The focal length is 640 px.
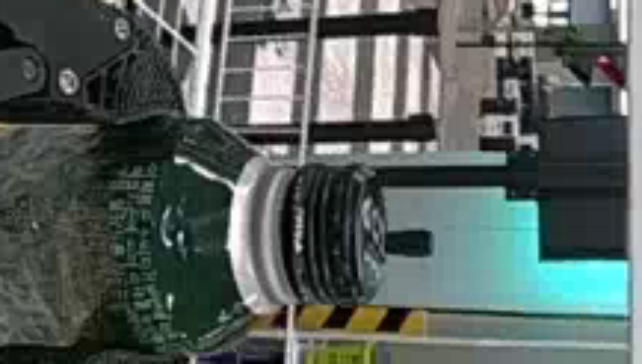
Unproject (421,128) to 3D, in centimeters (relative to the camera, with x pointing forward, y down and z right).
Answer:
(163.1, -13.5, 26.1)

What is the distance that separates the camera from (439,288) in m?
2.028

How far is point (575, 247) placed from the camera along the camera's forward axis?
4.321 ft

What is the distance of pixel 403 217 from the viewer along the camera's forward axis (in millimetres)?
2148

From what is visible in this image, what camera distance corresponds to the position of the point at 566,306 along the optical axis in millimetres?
1870

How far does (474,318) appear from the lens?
1971 mm

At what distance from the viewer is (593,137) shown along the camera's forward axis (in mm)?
1308

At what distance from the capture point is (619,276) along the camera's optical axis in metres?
1.838

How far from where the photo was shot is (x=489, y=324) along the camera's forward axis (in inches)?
76.79

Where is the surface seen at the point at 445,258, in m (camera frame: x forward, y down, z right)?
(2.047, 0.251, 0.408)

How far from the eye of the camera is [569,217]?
4.242 feet
